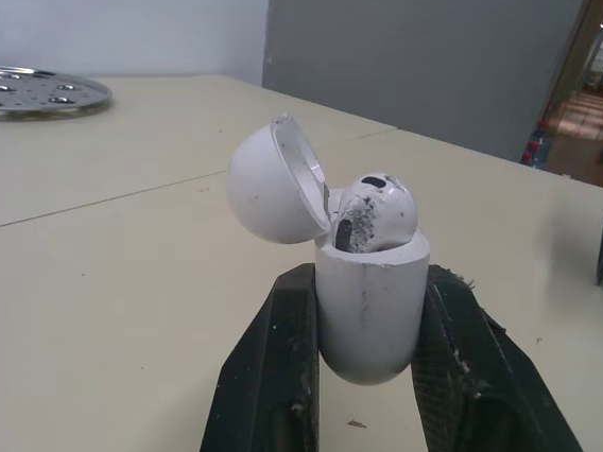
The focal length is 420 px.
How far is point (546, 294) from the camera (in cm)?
28.5
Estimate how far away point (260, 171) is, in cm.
6.8
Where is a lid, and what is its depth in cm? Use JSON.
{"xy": [277, 179], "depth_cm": 6.7}
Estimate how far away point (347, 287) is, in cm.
7.0
